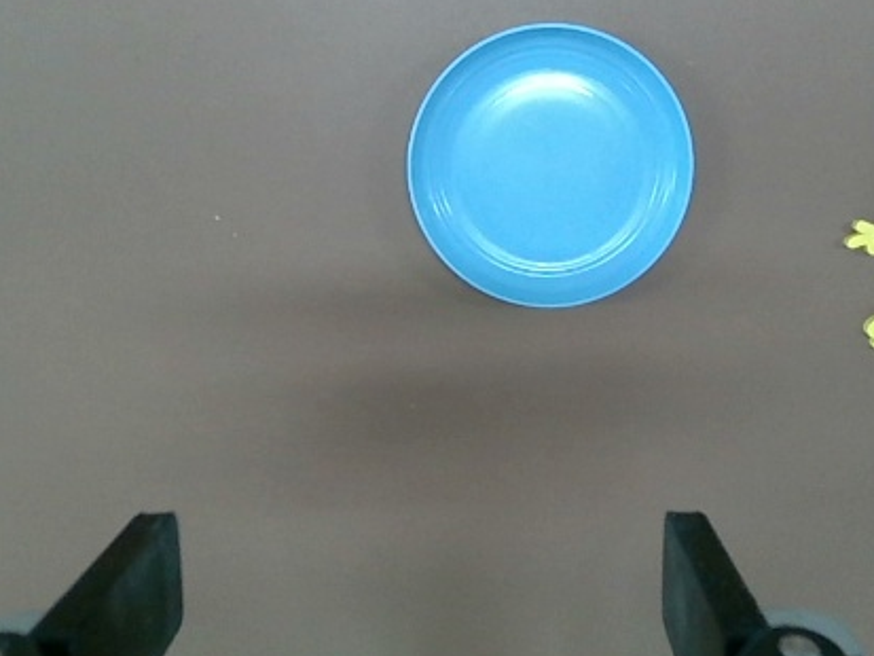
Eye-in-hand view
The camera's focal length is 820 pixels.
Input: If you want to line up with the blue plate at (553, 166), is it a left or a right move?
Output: Right
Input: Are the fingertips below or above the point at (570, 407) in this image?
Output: Below
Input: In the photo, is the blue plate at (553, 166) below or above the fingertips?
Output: Above
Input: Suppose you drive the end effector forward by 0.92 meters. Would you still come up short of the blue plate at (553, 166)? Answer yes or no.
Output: No
